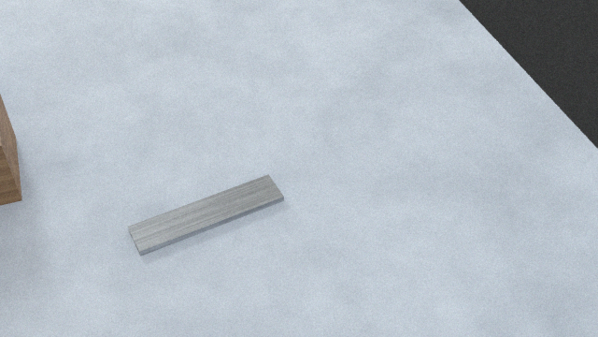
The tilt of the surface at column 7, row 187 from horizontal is 90°.
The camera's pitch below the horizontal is 45°.
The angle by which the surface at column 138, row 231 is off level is 0°.
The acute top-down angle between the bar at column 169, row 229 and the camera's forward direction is 63°.
